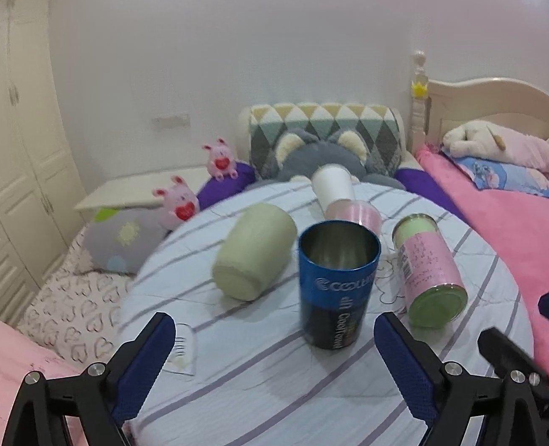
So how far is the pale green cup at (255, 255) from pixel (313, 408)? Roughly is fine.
6 in

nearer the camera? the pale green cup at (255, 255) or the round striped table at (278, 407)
The round striped table

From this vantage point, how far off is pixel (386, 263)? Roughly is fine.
13 in

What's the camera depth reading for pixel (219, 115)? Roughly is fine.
49 in

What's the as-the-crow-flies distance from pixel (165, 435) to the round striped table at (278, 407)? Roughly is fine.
4 in

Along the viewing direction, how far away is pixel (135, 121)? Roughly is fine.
51 in

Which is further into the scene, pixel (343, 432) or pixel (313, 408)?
Pixel (313, 408)

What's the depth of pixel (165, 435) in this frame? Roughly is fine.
6 in

